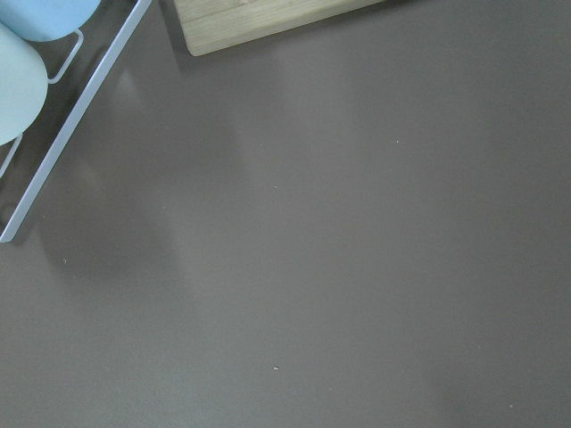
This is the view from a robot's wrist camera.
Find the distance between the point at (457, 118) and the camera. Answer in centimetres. I'd say 31.8 centimetres.
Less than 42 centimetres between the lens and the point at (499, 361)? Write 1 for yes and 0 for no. 1
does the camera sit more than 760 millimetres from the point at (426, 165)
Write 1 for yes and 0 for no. 0
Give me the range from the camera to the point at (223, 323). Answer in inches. 12.8 inches or so.
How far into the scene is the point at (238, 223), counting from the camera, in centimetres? Maybe 32.2 centimetres.
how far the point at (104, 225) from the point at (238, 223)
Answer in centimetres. Looks like 10.5 centimetres.
